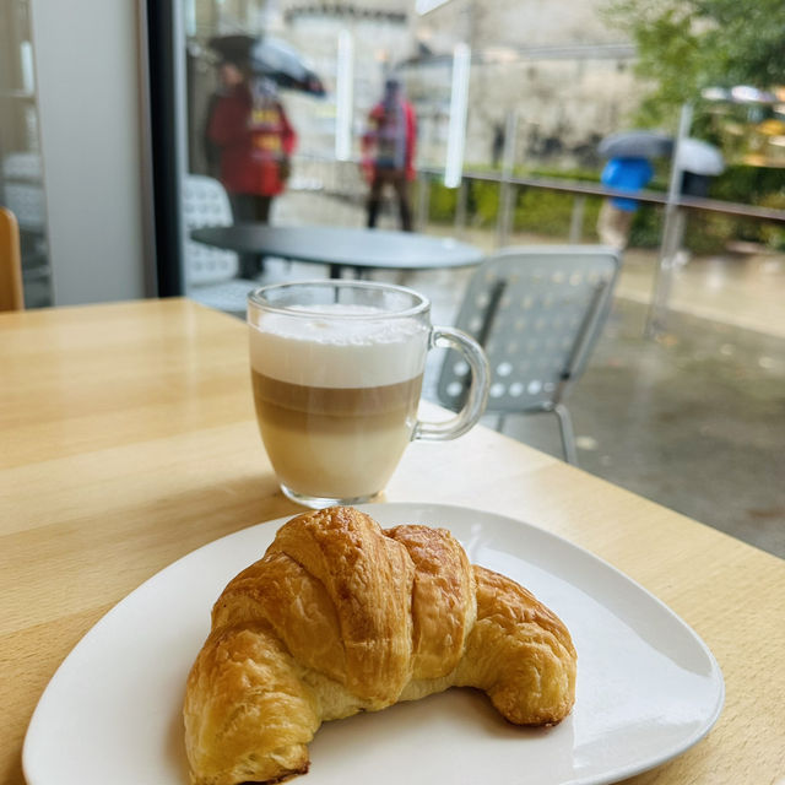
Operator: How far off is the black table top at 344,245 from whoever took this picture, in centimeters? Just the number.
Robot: 356.9
